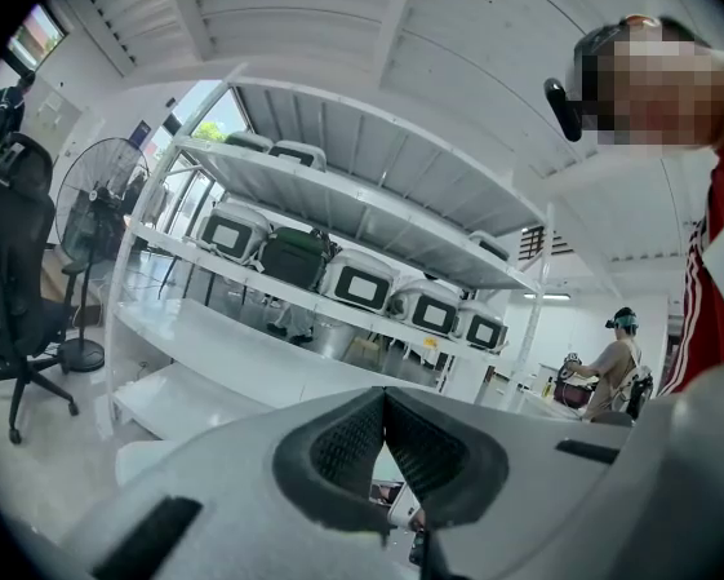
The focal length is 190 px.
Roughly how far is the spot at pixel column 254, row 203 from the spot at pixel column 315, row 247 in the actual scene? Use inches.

28.3 inches

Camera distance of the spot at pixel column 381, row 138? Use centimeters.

85.3 centimeters

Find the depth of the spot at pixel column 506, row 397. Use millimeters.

774 millimeters

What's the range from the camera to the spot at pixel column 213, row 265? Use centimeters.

61.0 centimeters

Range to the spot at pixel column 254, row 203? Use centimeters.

118.5 centimeters

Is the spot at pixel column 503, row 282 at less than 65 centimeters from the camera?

nope

